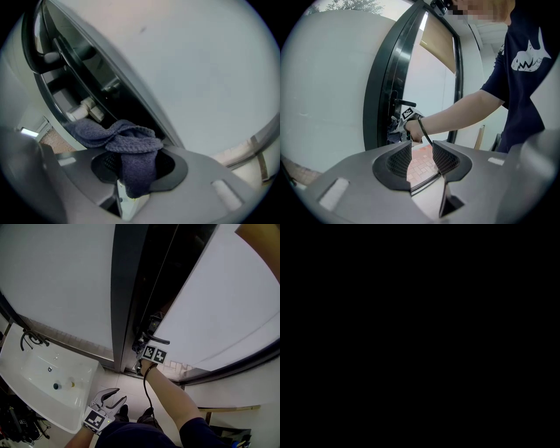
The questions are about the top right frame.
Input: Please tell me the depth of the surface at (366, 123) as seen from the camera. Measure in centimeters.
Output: About 24.1 centimeters.
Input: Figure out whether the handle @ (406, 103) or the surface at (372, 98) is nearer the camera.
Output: The surface at (372, 98).
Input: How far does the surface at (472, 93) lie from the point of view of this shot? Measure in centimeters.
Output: About 74.6 centimeters.
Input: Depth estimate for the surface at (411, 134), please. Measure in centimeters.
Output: About 25.1 centimeters.
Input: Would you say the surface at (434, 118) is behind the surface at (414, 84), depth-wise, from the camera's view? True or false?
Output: False.
